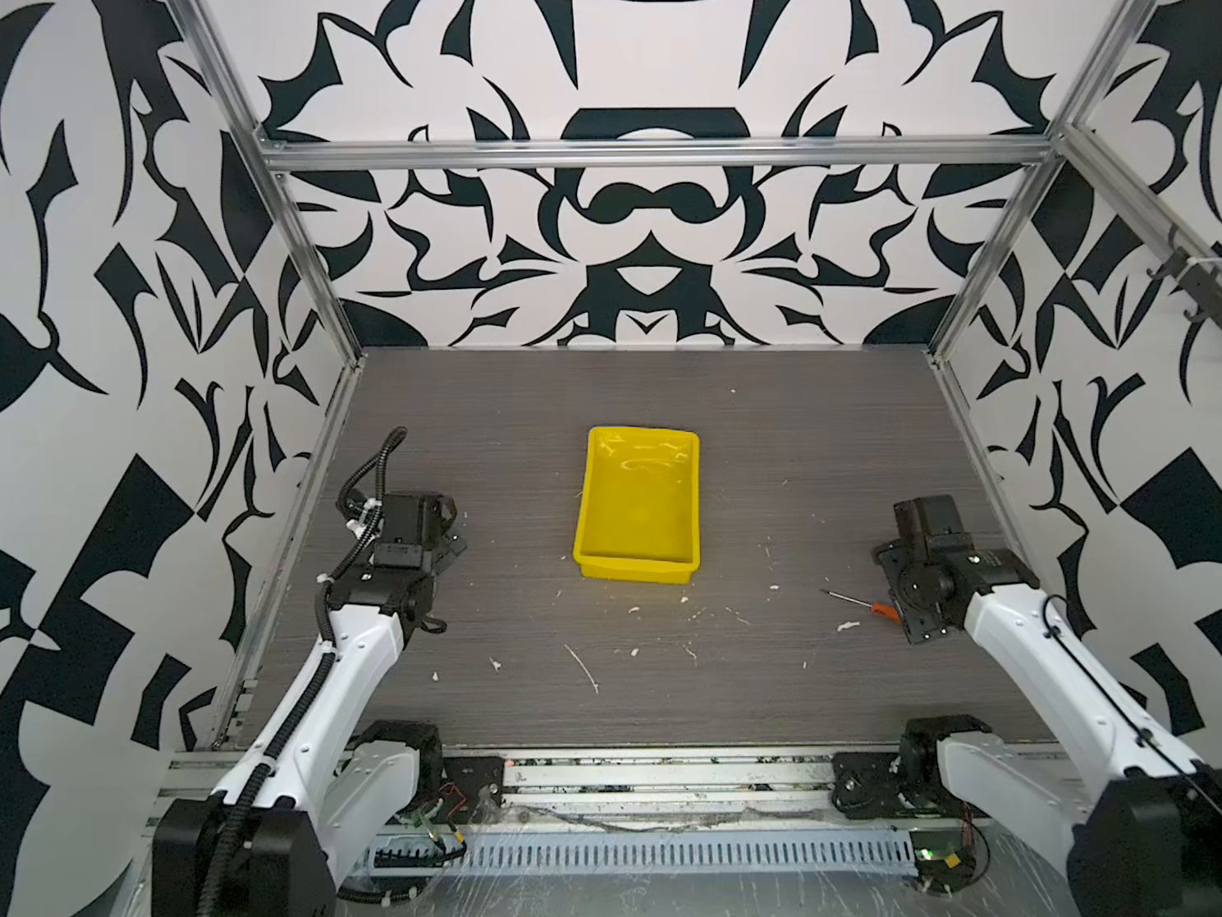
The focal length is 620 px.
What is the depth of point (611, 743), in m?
0.79
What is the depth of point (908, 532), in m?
0.69
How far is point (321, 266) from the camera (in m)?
1.12
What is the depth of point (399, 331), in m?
1.24
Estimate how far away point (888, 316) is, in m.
1.23
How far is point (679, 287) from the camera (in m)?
1.18
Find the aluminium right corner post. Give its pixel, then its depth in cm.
(1027, 196), 99.6 cm
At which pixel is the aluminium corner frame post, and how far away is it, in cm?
(308, 262), 109.4 cm
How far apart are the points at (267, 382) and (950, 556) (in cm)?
99.6
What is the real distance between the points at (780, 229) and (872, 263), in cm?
19.7
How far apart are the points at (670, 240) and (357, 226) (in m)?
0.54
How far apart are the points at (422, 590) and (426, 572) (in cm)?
4.6
